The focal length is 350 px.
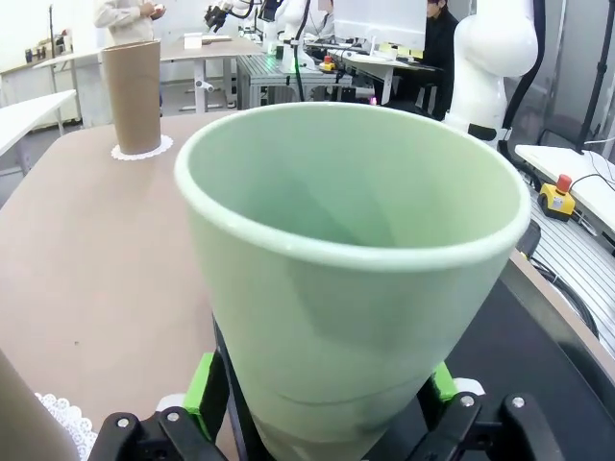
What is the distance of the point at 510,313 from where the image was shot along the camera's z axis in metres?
0.250

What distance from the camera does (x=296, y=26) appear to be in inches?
71.15

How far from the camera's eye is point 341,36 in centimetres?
204.0

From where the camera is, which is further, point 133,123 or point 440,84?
point 440,84

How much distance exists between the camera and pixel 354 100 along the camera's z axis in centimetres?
199.5

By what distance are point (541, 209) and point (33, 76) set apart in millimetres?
3995

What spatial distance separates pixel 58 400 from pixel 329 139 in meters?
0.221

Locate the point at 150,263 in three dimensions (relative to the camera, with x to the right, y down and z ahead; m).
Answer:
(-0.133, 0.027, 0.275)

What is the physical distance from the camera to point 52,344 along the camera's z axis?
19.5cm

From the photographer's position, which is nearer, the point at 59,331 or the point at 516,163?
the point at 59,331

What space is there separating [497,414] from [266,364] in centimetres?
7.1

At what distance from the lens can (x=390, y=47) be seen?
75.49 inches

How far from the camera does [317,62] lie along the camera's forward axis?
6.742 ft

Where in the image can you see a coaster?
(62, 423)

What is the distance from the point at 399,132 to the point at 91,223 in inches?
13.02

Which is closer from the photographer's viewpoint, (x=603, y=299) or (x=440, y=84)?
(x=603, y=299)

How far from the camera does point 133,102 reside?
1.298 feet

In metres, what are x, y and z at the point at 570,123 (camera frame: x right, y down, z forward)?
(2.110, -0.874, 2.116)
